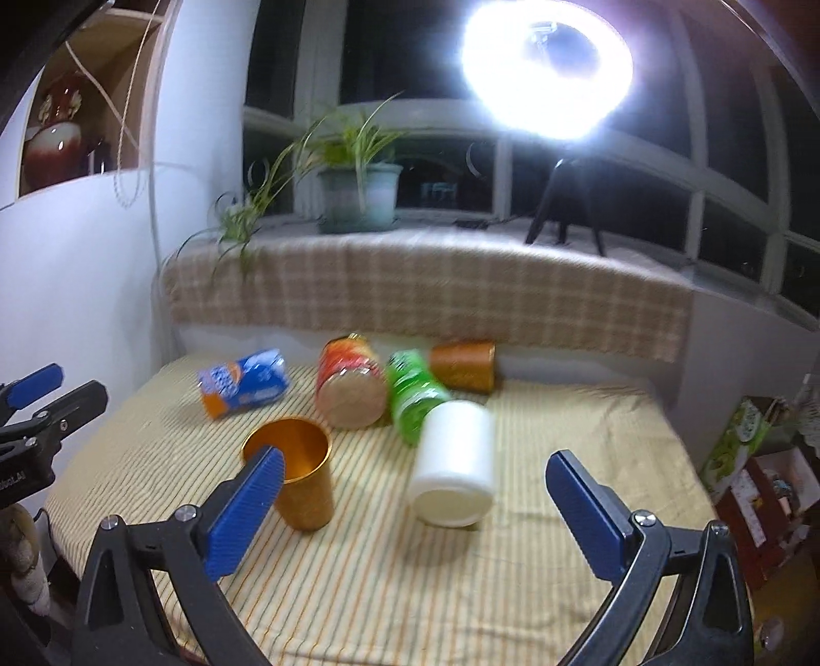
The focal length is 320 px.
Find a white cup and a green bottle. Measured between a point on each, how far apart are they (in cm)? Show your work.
White cup: at (451, 491), depth ≈ 22.0 cm
Green bottle: at (416, 392), depth ≈ 32.6 cm
Gap across the image ≈ 6.9 cm
Depth gap = 32.6 - 22.0 = 10.6 cm
Total distance = sqrt(gap across the image^2 + depth gap^2) = sqrt(6.9^2 + 10.6^2) = 12.6 cm
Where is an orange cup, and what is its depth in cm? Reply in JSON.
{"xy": [303, 505], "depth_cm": 21.6}
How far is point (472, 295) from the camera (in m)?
0.414
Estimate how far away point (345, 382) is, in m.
0.332
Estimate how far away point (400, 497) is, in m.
0.280
